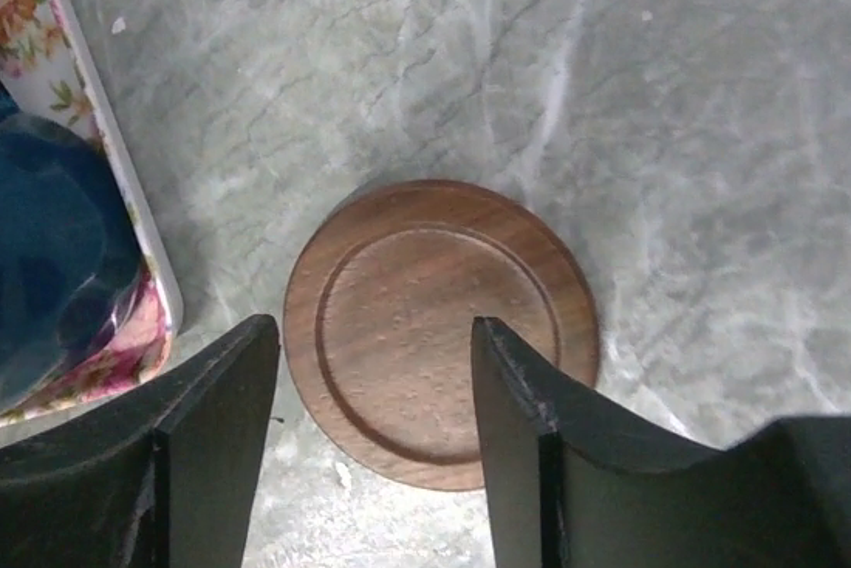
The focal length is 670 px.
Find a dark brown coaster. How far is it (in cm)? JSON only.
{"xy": [429, 256], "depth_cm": 18.5}
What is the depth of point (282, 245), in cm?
20.1
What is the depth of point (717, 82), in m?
0.162
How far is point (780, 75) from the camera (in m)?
0.158
